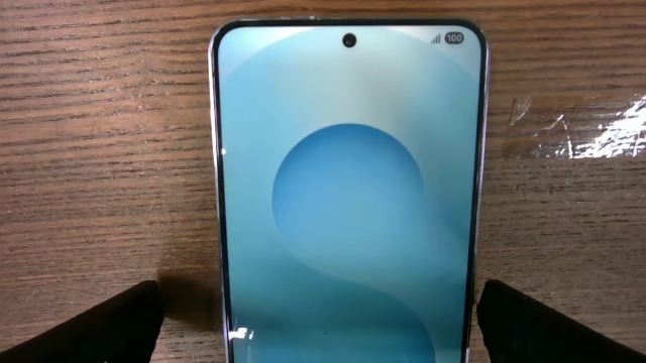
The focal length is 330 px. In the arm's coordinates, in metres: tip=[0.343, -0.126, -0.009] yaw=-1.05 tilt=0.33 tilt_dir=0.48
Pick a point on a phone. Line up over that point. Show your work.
Phone: at (348, 203)
Going straight down, the gripper lands at: (320, 298)
Error right in the image ≈ 0.007 m
Error up in the image ≈ 0.029 m
Image right, in the arm's axes = (cos(yaw), sin(yaw)) = (cos(-1.05), sin(-1.05)) = (0.498, -0.867)
Image up, in the arm's axes = (-sin(yaw), cos(yaw)) = (0.867, 0.498)
Move = error right × image right + error up × image up = 0.007 × (0.498, -0.867) + 0.029 × (0.867, 0.498) = (0.029, 0.008) m
Goal = tip + move = (0.343, -0.126) + (0.029, 0.008) = (0.372, -0.118) m
Length of the move = √(0.029² + 0.008²) = 0.030 m
Lined up to begin with (within 0.02 m)? 0.030 ≥ 0.02, so no
